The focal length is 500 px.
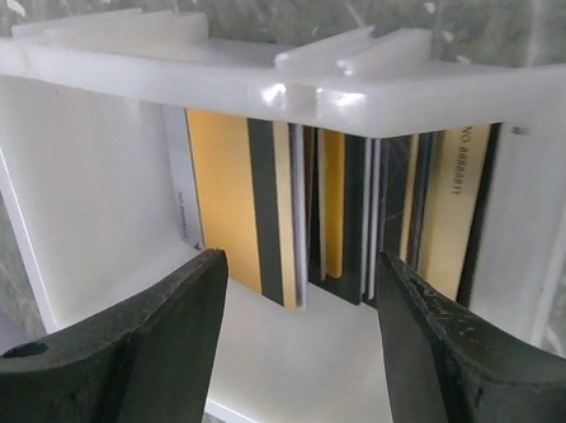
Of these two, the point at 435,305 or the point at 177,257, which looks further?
the point at 177,257

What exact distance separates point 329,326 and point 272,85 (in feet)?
0.382

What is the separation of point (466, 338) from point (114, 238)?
172 millimetres

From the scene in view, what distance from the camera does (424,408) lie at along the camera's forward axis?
82 millimetres

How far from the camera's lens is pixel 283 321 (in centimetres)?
19.7

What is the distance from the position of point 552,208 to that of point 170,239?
0.171m

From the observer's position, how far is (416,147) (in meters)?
0.162

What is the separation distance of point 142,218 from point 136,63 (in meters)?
0.115

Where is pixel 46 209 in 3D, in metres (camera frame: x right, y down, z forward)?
(-0.087, -0.001, 0.189)

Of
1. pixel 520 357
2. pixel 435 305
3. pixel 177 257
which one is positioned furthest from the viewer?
pixel 177 257

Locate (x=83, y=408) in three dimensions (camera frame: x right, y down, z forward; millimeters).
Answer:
(-24, 24, 61)

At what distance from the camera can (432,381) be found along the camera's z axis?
0.076 meters

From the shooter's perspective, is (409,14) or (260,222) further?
(260,222)

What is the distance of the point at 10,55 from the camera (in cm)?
14.5

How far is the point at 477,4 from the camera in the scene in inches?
5.69

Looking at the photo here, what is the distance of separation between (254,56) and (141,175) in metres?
0.083

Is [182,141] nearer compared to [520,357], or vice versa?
[520,357]

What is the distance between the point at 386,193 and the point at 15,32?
4.87 inches

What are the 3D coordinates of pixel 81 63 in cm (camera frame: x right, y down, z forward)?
(-5.1, -3.8, 13.1)

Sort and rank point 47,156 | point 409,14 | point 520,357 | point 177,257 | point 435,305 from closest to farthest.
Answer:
point 520,357 → point 435,305 → point 409,14 → point 47,156 → point 177,257

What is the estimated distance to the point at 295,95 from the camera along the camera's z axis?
0.327 ft

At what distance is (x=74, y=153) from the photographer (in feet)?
0.628

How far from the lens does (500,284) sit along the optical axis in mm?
135
